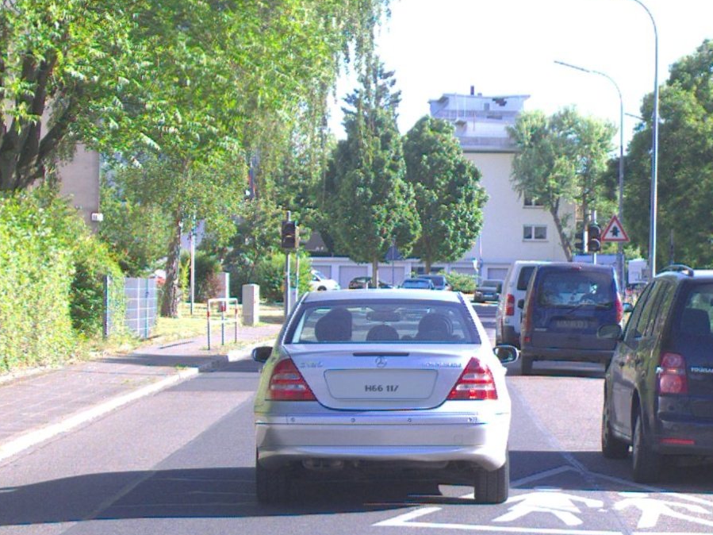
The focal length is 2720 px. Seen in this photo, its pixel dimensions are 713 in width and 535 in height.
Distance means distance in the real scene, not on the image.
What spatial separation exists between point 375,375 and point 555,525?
1.53 meters

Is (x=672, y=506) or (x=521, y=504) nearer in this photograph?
(x=521, y=504)

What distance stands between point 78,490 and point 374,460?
380cm

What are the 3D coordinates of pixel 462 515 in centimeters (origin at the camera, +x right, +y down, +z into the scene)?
(69, 159, 1755)

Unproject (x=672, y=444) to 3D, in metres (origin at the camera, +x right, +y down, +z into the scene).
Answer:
(2.35, 1.30, 20.11)

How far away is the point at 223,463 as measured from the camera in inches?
881

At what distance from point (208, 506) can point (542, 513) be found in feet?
7.31

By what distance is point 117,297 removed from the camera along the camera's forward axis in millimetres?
49283

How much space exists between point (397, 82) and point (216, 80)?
29.3 meters

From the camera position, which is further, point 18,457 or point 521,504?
point 18,457

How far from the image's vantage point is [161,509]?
59.4 ft

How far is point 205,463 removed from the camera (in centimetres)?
2239

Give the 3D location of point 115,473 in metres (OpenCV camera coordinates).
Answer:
(-1.91, 1.62, 21.53)

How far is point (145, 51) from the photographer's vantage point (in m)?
40.0

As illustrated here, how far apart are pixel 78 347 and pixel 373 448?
83.4 feet

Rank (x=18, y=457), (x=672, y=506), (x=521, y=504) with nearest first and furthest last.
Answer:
(x=521, y=504) → (x=672, y=506) → (x=18, y=457)

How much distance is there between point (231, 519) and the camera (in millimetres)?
17328

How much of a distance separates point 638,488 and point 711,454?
0.79 meters

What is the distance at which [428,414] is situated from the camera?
1680cm

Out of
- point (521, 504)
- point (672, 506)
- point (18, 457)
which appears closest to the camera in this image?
point (521, 504)

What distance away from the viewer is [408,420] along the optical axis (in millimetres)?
16791

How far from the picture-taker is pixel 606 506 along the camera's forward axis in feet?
60.9
